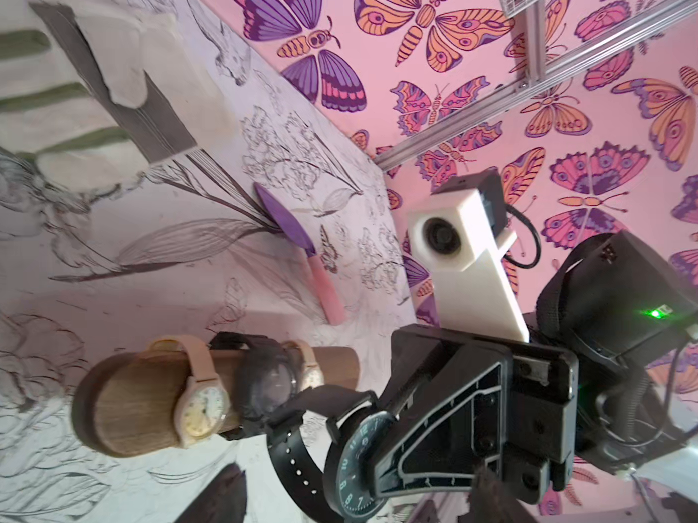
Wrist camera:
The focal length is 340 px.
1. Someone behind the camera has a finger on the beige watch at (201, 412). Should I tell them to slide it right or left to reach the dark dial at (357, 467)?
right
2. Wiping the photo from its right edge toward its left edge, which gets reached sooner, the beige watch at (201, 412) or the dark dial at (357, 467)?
the dark dial
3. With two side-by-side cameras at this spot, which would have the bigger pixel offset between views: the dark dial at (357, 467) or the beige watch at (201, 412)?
the dark dial
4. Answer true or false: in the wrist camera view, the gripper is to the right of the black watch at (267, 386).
true
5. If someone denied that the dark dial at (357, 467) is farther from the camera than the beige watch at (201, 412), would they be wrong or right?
right
